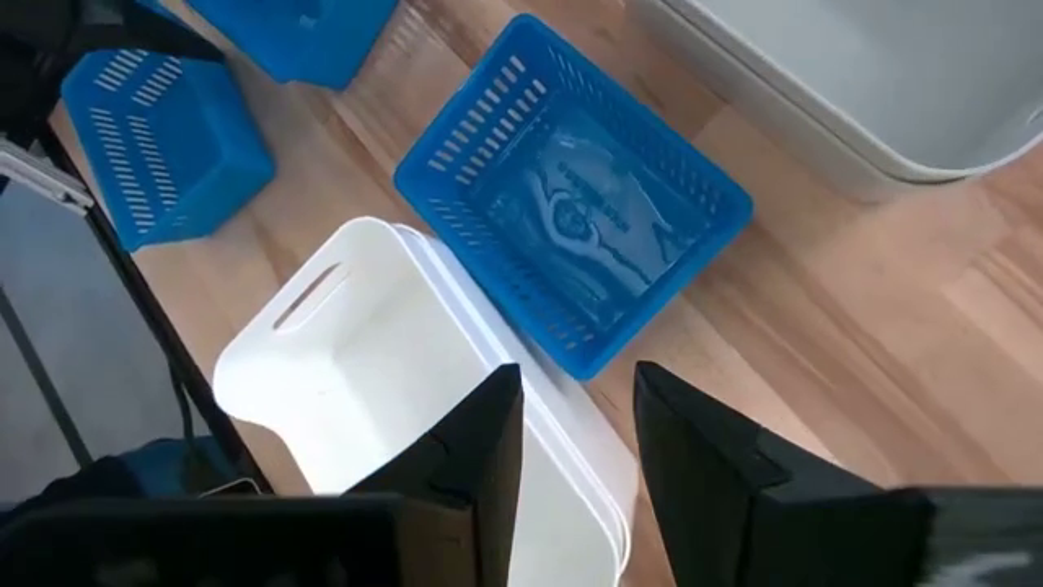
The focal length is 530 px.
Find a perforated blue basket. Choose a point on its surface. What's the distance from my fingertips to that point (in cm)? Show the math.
Where the fingertips would meet: at (579, 385), depth ≈ 10.9 cm
Perforated blue basket: at (180, 157), depth ≈ 43.0 cm
Forward = object depth - fingertip depth = 43.0 - 10.9 = 32.1 cm
Right of the fingertips ≈ -29.7 cm
Down from the fingertips ≈ -13.2 cm
Total distance = √(forward² + right² + down²) = √(32.1² + (-29.7)² + (-13.2)²) = 45.7 cm
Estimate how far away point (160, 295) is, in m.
0.444
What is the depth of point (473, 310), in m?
0.245
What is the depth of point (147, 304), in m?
0.448
